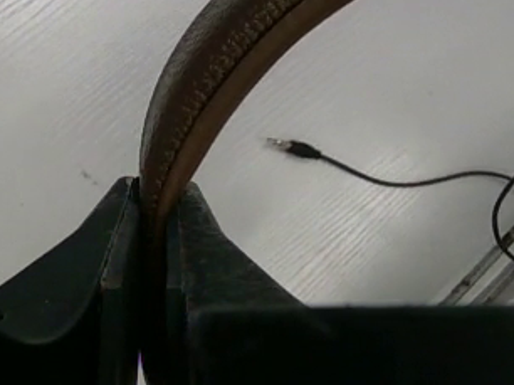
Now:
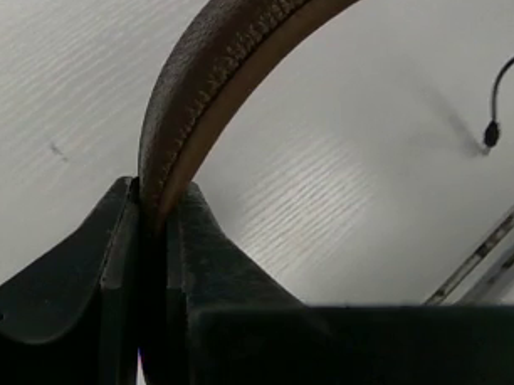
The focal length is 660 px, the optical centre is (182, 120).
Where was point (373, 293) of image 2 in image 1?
[383, 300]
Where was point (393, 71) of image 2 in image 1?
[391, 90]
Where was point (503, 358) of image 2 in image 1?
on the gripper
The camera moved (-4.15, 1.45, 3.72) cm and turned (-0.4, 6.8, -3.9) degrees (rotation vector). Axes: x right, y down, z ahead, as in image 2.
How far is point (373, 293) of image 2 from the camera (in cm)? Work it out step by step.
Same point in image 1: (383, 300)
Lens distortion: small
Without the rotation = (383, 300) rotated by (0.4, -6.8, 3.9) degrees = (288, 300)
Disparity in x = 288 - 373 = -85 px
Pixels from centre = 288 - 182 = 106 px
Depth = (focal length · move right - pixels from centre · move ahead) / disparity = (660 · (-4.15) - 106 · 3.72) / (-85) = (-2739 - 394.32) / (-85) = -3133.32 / (-85) = 36.9 cm
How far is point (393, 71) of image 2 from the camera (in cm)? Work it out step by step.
Same point in image 1: (391, 90)
Lens distortion: small
Without the rotation = (391, 90) rotated by (0.4, -6.8, 3.9) degrees = (309, 98)
Disparity in x = 309 - 393 = -84 px
Pixels from centre = 309 - 182 = 127 px
Depth = (focal length · move right - pixels from centre · move ahead) / disparity = (660 · (-4.15) - 127 · 3.72) / (-84) = (-2739 - 472.44) / (-84) = -3211.44 / (-84) = 38.2 cm
